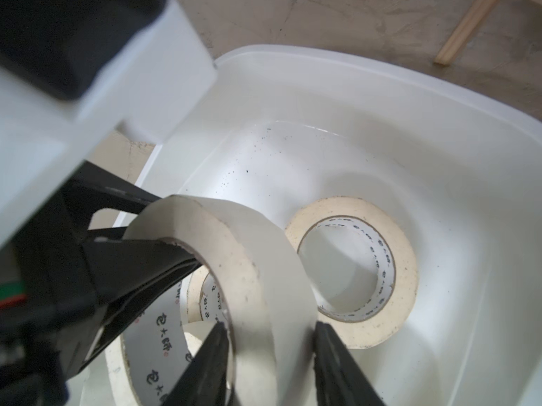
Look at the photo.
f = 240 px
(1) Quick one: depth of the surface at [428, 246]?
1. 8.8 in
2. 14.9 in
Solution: 1
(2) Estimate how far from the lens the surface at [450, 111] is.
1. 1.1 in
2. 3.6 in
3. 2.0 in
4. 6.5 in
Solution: 4
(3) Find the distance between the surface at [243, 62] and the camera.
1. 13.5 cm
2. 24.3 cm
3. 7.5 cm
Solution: 2
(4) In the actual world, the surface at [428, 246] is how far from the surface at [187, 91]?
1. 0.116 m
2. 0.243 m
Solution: 2
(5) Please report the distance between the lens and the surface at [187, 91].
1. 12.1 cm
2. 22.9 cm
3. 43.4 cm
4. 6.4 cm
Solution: 4
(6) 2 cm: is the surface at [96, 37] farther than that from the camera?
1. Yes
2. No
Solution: 1
